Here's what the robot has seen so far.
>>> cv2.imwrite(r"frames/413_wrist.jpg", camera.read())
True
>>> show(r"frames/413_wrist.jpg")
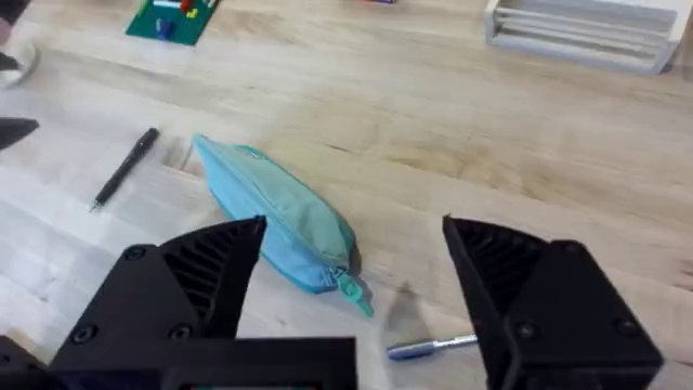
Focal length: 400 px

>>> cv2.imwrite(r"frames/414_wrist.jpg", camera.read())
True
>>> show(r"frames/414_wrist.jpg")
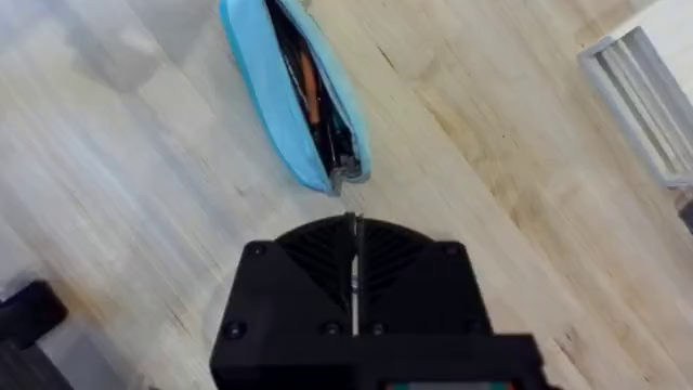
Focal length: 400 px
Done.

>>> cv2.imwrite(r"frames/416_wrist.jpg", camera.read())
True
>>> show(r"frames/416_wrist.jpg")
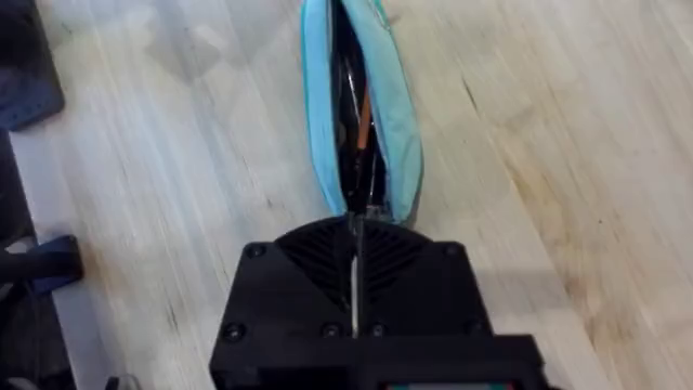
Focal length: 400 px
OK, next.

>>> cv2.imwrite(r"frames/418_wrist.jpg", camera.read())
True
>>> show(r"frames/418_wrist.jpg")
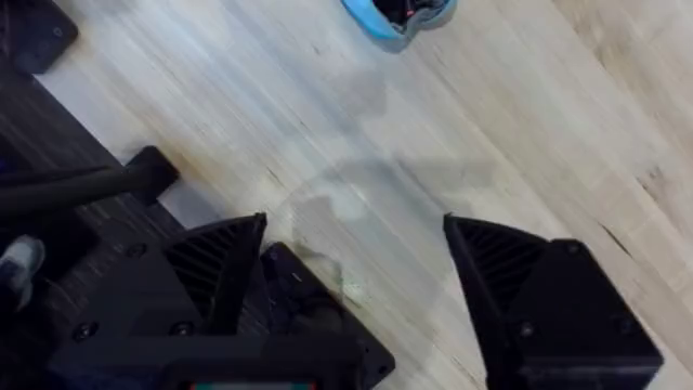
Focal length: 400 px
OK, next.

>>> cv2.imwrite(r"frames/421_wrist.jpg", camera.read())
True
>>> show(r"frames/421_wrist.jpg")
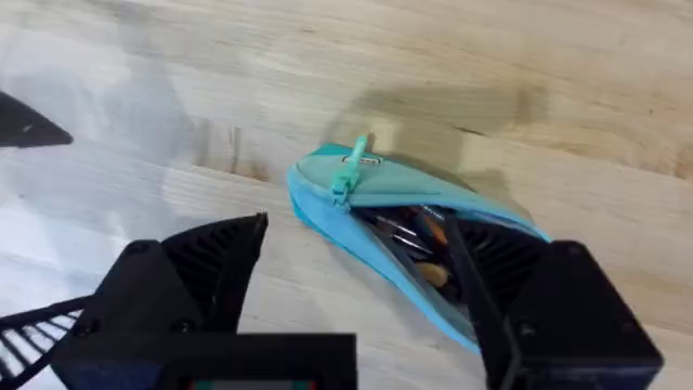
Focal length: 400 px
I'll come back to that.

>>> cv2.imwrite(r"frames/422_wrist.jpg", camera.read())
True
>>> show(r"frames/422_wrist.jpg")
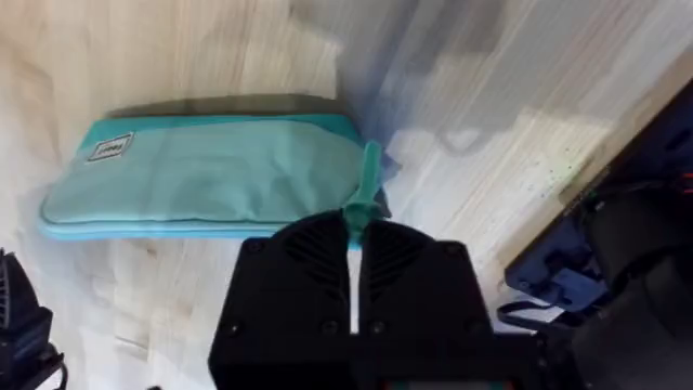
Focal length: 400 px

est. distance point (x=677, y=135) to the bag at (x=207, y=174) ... 0.276 metres
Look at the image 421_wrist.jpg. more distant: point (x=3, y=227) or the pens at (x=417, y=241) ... Point (x=3, y=227)
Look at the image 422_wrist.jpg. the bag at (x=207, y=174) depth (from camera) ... 0.236 metres
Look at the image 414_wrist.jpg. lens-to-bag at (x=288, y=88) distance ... 0.329 metres
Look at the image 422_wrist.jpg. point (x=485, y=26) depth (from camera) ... 0.222 metres
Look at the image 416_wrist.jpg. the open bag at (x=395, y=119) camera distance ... 0.311 metres
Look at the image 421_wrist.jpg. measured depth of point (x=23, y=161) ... 0.402 metres
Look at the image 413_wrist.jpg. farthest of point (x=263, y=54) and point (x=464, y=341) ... Point (x=263, y=54)
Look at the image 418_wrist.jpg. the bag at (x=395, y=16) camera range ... 0.372 metres
